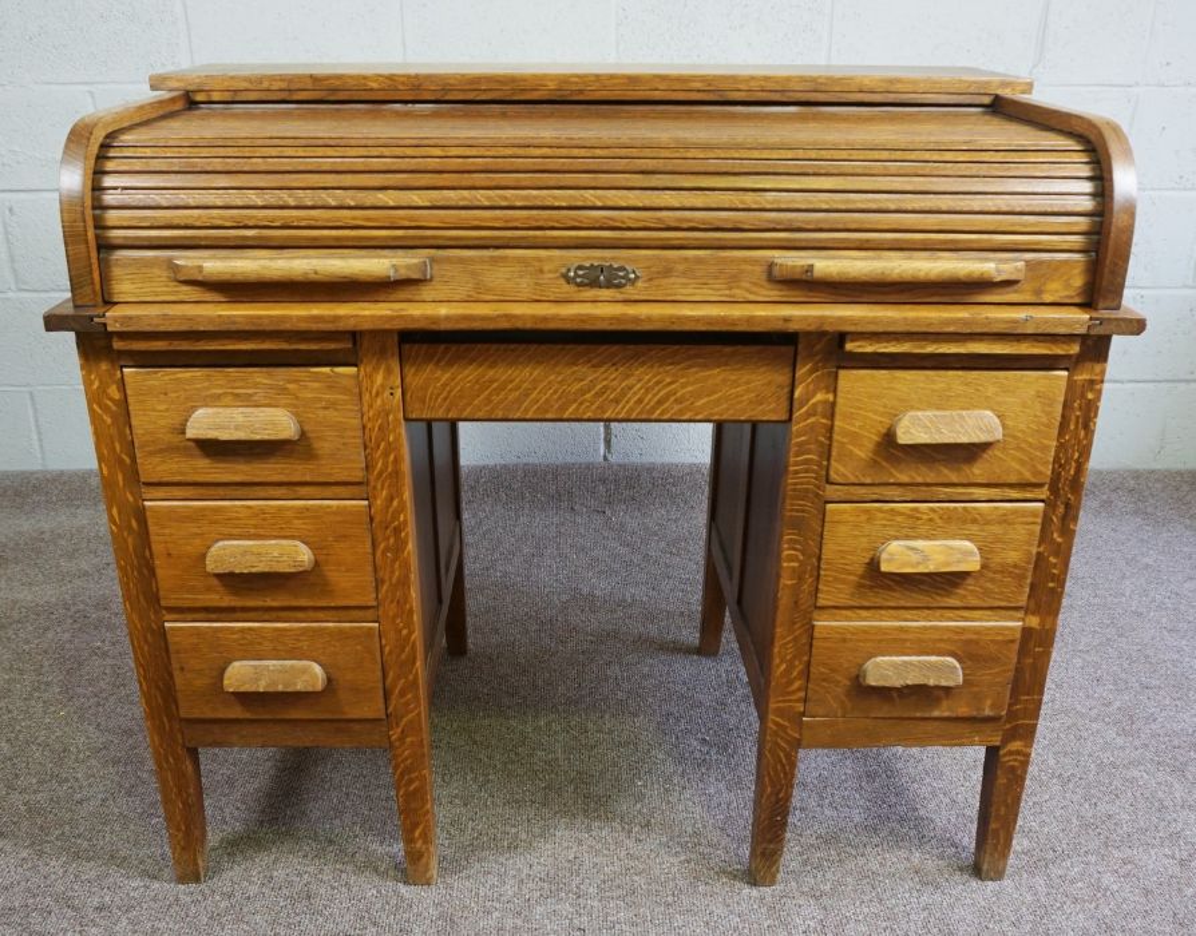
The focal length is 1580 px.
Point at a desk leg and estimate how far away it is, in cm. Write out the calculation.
Position in the image: (397, 597)
Opposite edges: (377, 332), (422, 881)
Span in the image = √((422 − 377)² + (881 − 332)²) = 551 px
Real span ≈ 70.5 cm
Distance from the camera = focal length × real span / span in the image = 1580 × 70.5 / 551 = 202.2 cm
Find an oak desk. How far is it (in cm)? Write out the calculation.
Position in the image: (593, 298)
Opposite edges: (87, 387), (1099, 387)
Span in the image = 1099 − 87 = 1012 px
Real span ≈ 122.6 cm
Distance from the camera = focal length × real span / span in the image = 1580 × 122.6 / 1012 = 191.4 cm
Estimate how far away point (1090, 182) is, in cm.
185.8
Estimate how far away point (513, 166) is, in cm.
185.7
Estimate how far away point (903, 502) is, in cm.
196.1
